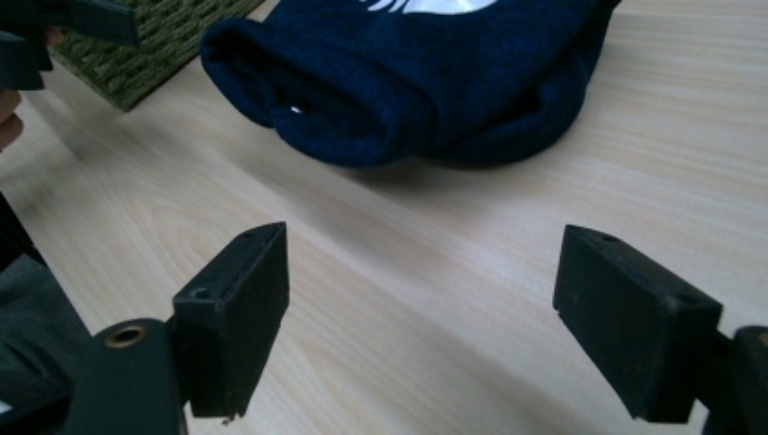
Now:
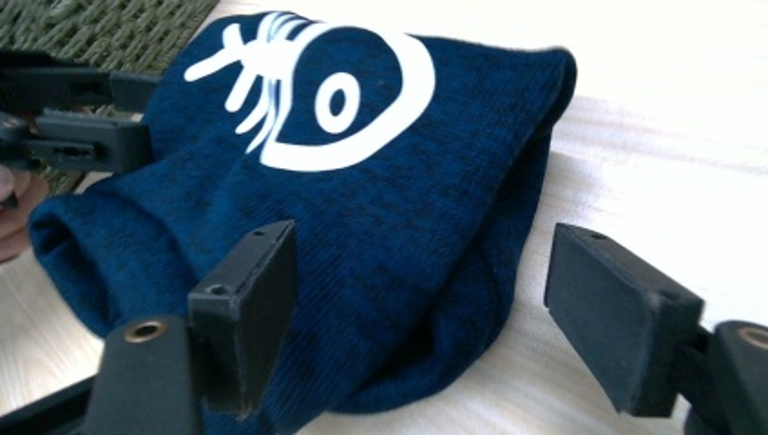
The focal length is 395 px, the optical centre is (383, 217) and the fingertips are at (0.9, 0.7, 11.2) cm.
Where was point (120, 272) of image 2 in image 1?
[304, 52]
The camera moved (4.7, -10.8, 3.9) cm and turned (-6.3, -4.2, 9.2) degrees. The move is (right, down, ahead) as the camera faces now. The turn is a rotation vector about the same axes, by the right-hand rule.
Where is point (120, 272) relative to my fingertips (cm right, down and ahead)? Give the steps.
Match in image 1: (304, 52)
Lens distortion: small
With the camera's turn undone = (304, 52) rotated by (6.3, 4.2, -9.2) degrees = (301, 15)
Parallax in y = 15 − 272 = -257 px
Pixels from centre = 15 − 217 = -202 px
Depth = (focal length × move down − pixels from centre × move ahead) ÷ parallax = (395 × (-10.8) − (-202) × 3.9) ÷ (-257) = (-4266 − (-787.8)) ÷ (-257) = -3478.2 ÷ (-257) = 13.5 cm
Right of the camera = (x − centre x) × depth ÷ focal length = (120 − 383) × 13.5 ÷ 395 = -9.0 cm
Down from the camera = (y − centre y) × depth ÷ focal length = (272 − 217) × 13.5 ÷ 395 = 1.9 cm
Offset = (right, down, depth) − fingertips = (-9.0, 1.9, 13.5) − (0.9, 0.7, 11.2) = (-9.9, 1.2, 2.3) cm
Between the fingers? no
